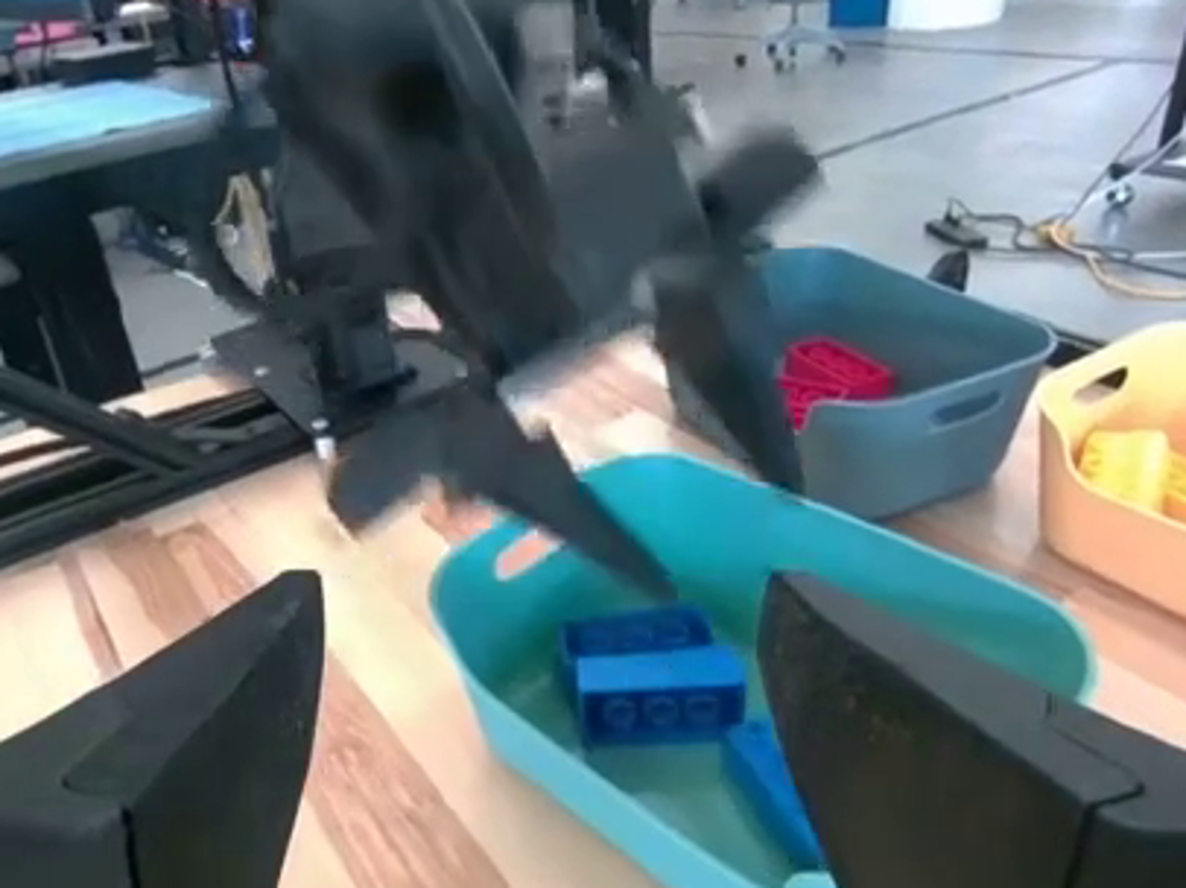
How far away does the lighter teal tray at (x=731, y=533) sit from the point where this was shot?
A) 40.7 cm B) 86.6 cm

A

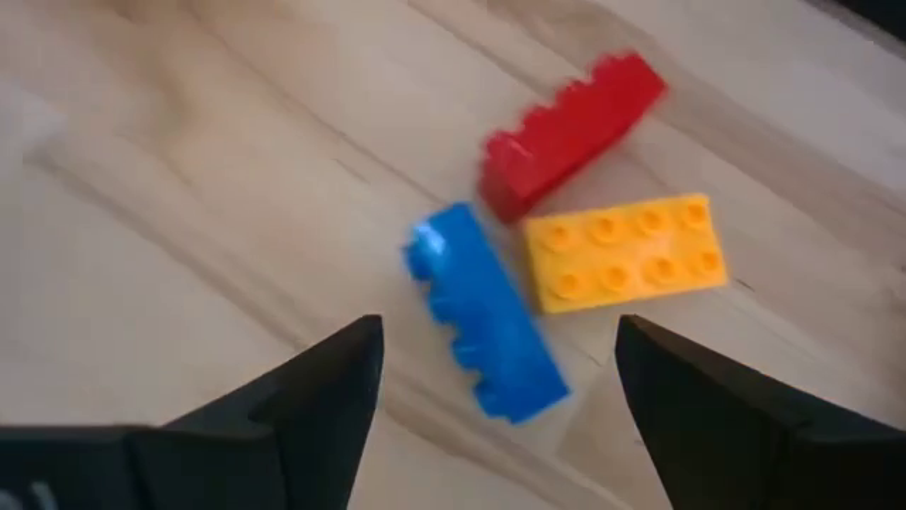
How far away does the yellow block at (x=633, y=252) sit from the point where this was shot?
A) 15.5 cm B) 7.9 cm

A

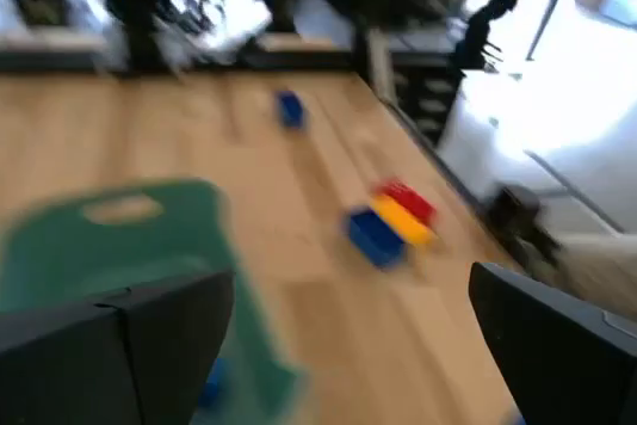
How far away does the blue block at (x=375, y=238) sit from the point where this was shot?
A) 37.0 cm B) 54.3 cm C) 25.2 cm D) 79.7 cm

A

